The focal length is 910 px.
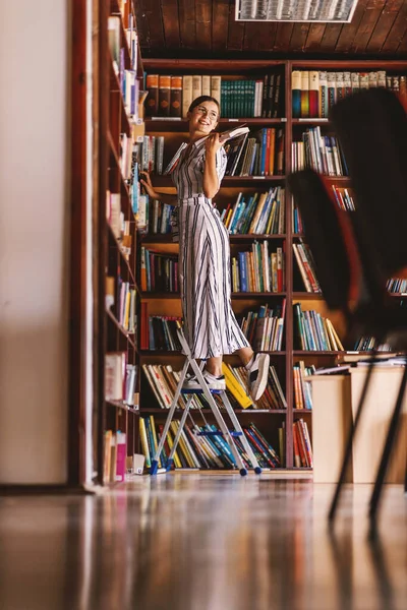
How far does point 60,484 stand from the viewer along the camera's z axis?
2.88m

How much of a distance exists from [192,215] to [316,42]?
1.84 m

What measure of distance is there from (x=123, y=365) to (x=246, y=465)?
241 centimetres

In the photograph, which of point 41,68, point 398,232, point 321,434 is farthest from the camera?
point 321,434

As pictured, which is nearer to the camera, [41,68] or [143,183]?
[41,68]

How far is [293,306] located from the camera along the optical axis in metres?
6.12

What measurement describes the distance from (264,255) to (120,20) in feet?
7.83

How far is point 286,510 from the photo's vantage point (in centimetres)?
219

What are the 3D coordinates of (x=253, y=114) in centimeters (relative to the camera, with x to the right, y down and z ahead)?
(35, -132, 630)

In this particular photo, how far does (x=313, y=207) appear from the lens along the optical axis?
249cm

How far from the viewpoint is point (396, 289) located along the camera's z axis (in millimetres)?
6234

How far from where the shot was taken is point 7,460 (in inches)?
114

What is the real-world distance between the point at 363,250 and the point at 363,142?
34 centimetres

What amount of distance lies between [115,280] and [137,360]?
7.01 ft

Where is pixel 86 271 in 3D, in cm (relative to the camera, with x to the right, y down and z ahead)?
(-38, -11, 300)

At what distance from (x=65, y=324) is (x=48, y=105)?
743 mm

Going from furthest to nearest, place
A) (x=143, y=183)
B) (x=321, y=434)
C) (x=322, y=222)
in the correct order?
1. (x=143, y=183)
2. (x=321, y=434)
3. (x=322, y=222)

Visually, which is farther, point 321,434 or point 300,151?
point 300,151

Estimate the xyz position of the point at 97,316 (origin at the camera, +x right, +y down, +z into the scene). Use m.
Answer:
(-0.37, 0.04, 3.16)

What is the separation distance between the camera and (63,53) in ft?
10.1

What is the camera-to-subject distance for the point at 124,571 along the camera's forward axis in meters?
1.01

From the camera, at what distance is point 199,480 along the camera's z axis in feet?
13.9

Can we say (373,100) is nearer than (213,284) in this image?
Yes
